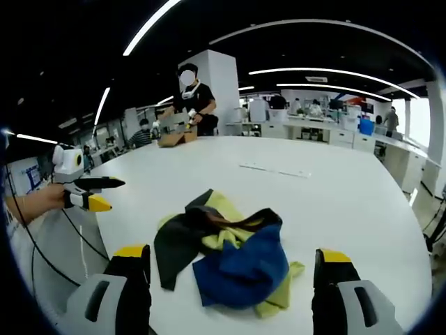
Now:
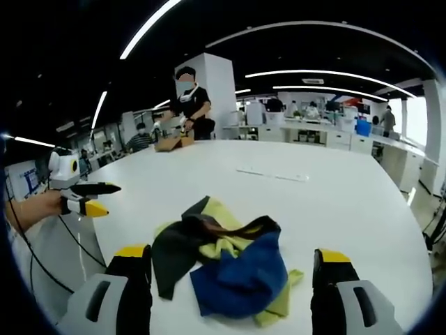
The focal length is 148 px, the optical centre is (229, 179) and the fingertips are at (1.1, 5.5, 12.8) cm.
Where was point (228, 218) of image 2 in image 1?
[231, 210]
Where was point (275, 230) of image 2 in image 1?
[277, 222]
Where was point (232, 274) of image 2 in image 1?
[234, 265]
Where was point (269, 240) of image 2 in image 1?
[270, 232]
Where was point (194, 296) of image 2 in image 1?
[196, 287]
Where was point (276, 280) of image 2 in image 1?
[277, 271]
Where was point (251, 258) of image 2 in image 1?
[253, 249]
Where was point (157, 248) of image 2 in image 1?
[160, 240]
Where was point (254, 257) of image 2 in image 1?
[256, 248]
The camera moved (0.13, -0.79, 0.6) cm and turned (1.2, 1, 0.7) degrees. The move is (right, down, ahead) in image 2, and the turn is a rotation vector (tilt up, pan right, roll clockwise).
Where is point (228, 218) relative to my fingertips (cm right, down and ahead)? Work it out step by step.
Same point in image 1: (231, 210)
Lens distortion: small
With the camera's turn undone = (231, 210) rotated by (-1.2, -1, -0.7) degrees = (229, 213)
Disparity in y = 213 − 218 = -5 px, too small to triangulate
Estimated depth ≈ 32.5 cm
Right of the camera = (x − centre x) × depth / focal length = (228 − 229) × 32.5 / 148 = -0.2 cm
Down from the camera = (y − centre y) × depth / focal length = (218 − 179) × 32.5 / 148 = 8.6 cm
Offset = (right, down, depth) − fingertips = (-0.2, 8.6, 32.5) − (1.1, 5.5, 12.8) = (-1.3, 3.1, 19.7) cm
Would closing now pinch that exact spot? no
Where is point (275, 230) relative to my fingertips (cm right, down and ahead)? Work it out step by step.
Same point in image 1: (277, 222)
Lens distortion: small
With the camera's turn undone = (277, 222) rotated by (-1.2, -1, -0.7) degrees = (275, 225)
Disparity in y = 225 − 230 = -5 px, too small to triangulate
Estimated depth ≈ 24.2 cm
Right of the camera ≈ 8.2 cm
Down from the camera ≈ 9.0 cm
Offset = (right, down, depth) − fingertips = (8.2, 9.0, 24.2) − (1.1, 5.5, 12.8) = (7.1, 3.5, 11.4) cm
Would closing now pinch that exact spot? no
